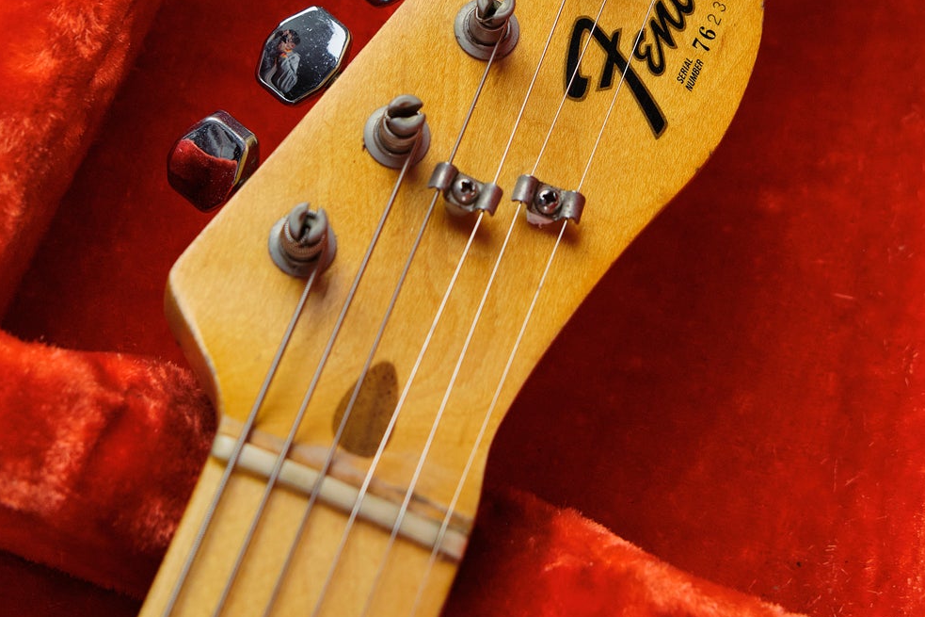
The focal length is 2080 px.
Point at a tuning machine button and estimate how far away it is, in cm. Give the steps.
Pixel: (213, 160)
Edge pixels: (183, 196), (243, 123)
Apparent size = √((243 - 183)² + (196 - 123)²) = 94 px
Real size ≈ 1.4 cm
Depth = focal length × real size / apparent size = 2080 × 1.4 / 94 = 31.0 cm
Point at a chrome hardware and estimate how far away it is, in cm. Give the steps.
Pixel: (302, 55)
Edge pixels: (270, 92), (335, 18)
Apparent size = √((335 - 270)² + (92 - 18)²) = 98 px
Real size ≈ 1.5 cm
Depth = focal length × real size / apparent size = 2080 × 1.5 / 98 = 31.8 cm
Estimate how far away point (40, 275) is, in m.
0.344
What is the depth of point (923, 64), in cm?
38.5
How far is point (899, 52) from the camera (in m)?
0.387
